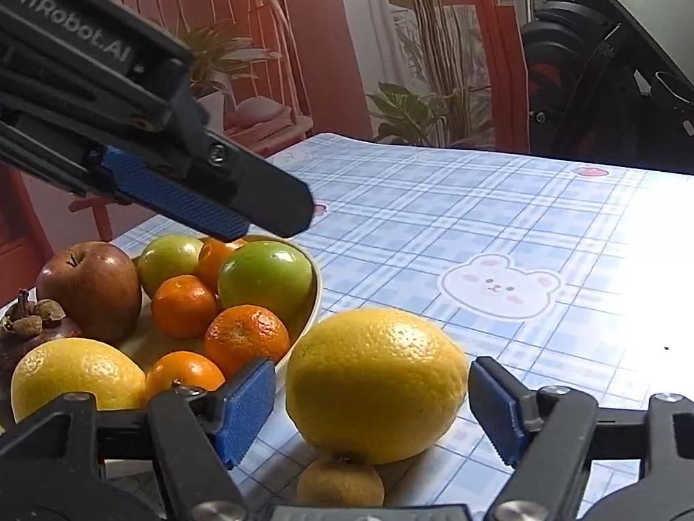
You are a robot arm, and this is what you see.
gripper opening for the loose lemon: 59 mm.
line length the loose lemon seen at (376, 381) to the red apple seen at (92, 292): 179 mm.
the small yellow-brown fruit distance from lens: 146 mm.
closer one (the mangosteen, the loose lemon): The loose lemon.
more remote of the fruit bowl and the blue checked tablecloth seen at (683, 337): The fruit bowl.
